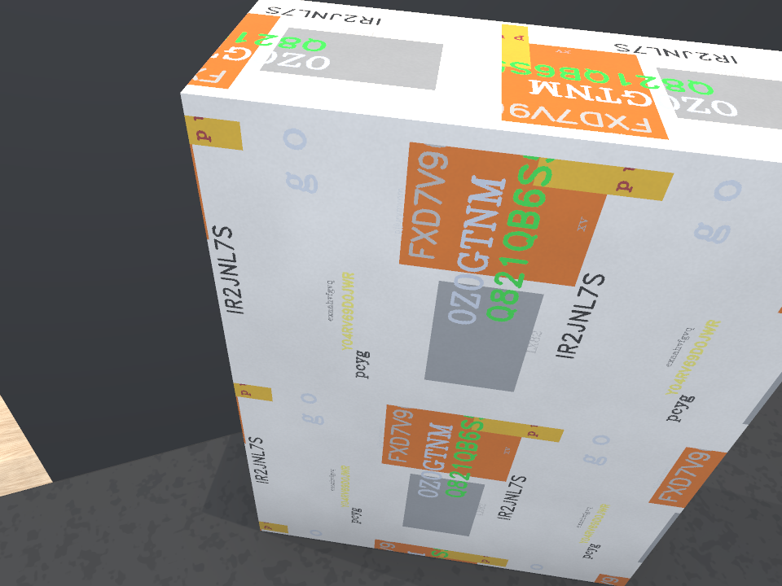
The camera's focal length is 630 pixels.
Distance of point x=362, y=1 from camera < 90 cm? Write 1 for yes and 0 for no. 1
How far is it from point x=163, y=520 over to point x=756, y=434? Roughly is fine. ~29 cm
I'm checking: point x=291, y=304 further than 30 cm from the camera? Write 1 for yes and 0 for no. 0
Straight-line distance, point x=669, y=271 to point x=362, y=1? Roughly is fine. ~46 cm
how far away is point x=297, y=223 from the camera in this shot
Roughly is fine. ~15 cm
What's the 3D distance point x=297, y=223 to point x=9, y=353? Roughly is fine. ~61 cm
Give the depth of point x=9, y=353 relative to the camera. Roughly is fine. ~64 cm
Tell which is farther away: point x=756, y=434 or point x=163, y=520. point x=756, y=434
